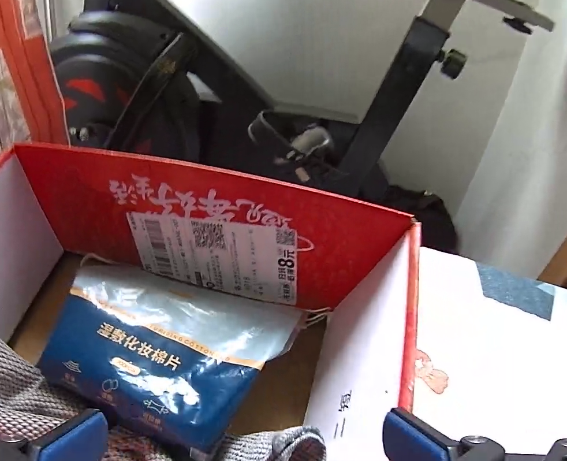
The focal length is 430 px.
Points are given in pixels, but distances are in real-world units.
The spot at pixel (220, 19) lies at a distance from the spot at pixel (463, 400) of about 97.4 cm.
Relative to the camera, the spot at pixel (220, 19) sits at a depth of 96.8 cm.
The range from the camera to the spot at pixel (100, 22) is 71.7 cm.
The distance separating the spot at pixel (410, 445) and the spot at pixel (392, 8) is roughly 94.9 cm.
Seen from the camera, the spot at pixel (410, 445) lies at a depth of 10.5 cm.
The Euclidean distance from the spot at pixel (454, 361) to the spot at pixel (100, 22) measures 81.0 cm.
The camera sees the spot at pixel (323, 160) at a depth of 62.4 cm.
The distance from the camera to the spot at pixel (463, 400) is 31.0 cm.
